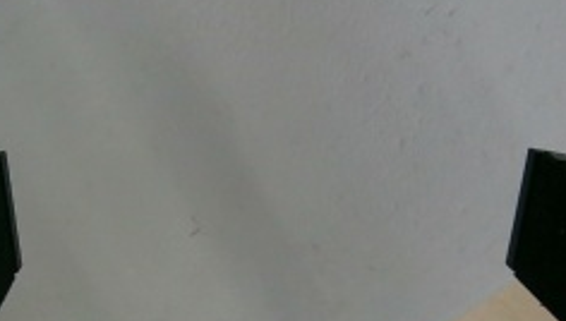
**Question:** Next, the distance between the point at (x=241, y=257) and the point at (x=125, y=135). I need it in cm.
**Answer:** around 7.3 cm

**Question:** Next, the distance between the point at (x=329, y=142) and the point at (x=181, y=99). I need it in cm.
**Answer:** around 6.6 cm

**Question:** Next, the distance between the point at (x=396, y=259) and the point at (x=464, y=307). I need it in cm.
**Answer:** around 4.0 cm

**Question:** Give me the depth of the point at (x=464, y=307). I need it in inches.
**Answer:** around 10.0 in

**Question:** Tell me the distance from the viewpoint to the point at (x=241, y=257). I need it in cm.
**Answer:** around 22.8 cm

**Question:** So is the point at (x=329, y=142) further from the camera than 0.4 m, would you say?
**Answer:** nope

